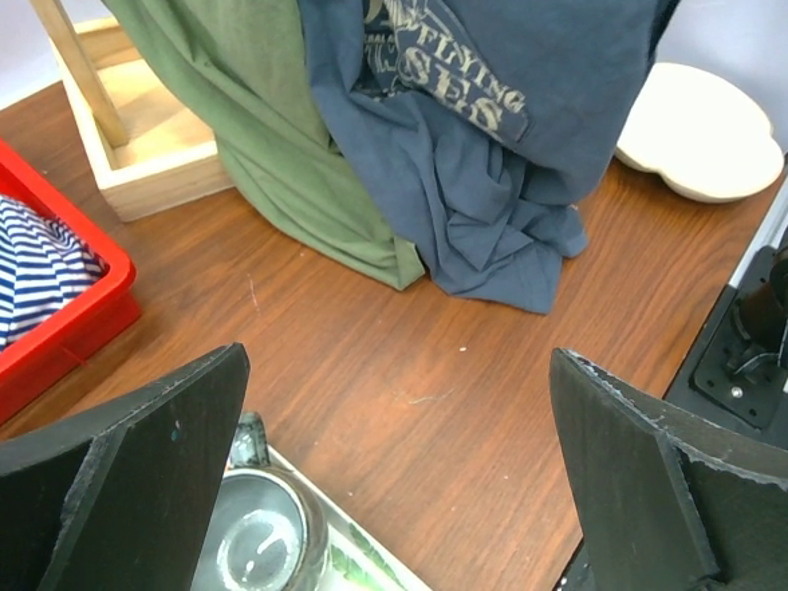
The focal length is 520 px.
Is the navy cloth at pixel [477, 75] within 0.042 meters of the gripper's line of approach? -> no
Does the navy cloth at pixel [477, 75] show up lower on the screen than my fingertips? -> no
